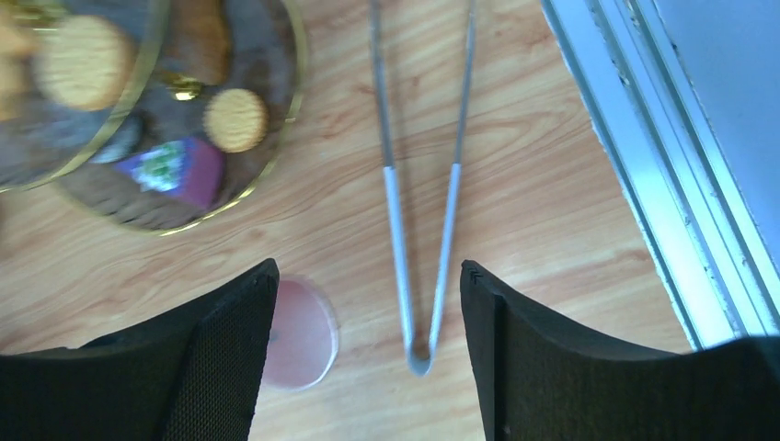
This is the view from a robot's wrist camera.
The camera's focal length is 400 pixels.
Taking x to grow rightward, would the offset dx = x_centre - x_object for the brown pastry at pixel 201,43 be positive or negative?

positive

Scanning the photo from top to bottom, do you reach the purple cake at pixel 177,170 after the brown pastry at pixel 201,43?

yes

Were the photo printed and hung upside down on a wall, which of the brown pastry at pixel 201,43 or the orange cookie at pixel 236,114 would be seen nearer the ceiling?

the orange cookie

